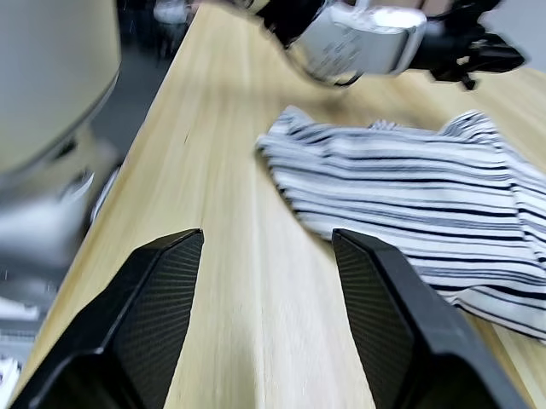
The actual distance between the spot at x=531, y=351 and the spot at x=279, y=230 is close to 17.8 cm.
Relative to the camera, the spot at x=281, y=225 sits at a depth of 20.5 cm.
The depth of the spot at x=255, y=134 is 28.4 cm.
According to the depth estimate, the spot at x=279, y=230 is 20.1 cm from the camera.
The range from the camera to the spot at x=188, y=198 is 21.4 cm.
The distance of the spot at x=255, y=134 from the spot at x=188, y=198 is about 11.5 cm.
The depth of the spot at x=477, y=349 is 4.8 cm.
